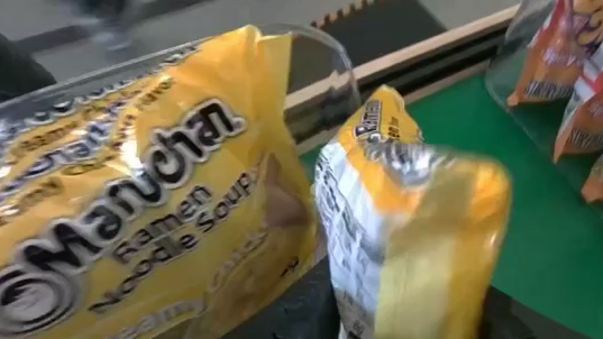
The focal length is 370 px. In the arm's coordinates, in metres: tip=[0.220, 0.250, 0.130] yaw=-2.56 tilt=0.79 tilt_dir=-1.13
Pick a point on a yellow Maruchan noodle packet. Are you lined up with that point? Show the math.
Yellow Maruchan noodle packet: at (412, 201)
Spot straight below the gripper: (383, 268)
Gap right in the image ≈ -0.006 m (as if seen from straight overhead; perspective puts the point's pixel right of the landing spot)
Gap up in the image ≈ 0.000 m
Image right, in the arm's axes = (cos(yaw), sin(yaw)) = (cos(-2.56), sin(-2.56)) = (-0.836, -0.549)
Image up, in the arm's axes = (-sin(yaw), cos(yaw)) = (0.549, -0.836)
Move = gap right × image right + gap up × image up = -0.006 × (-0.836, -0.549) + 0.000 × (0.549, -0.836) = (0.005, 0.003) m
Target = tip + move = (0.220, 0.250) + (0.005, 0.003) = (0.225, 0.253) m
Length of the move = √(0.005² + 0.003²) = 0.006 m
Lined up (within 0.02 m)? 0.006 < 0.02, so yes
